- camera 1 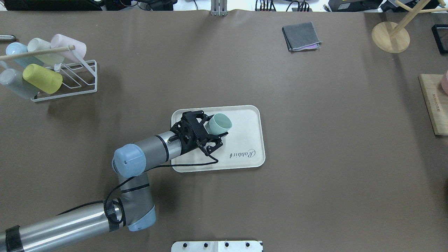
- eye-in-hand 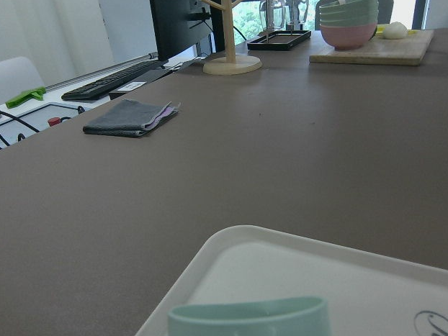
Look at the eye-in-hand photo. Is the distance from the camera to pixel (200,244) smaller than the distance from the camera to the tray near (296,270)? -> no
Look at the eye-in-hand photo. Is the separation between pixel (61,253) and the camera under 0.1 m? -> no
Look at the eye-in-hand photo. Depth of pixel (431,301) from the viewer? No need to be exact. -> 0.22 m
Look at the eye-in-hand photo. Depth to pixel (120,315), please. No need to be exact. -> 0.24 m
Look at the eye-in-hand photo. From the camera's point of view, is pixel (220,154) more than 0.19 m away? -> yes
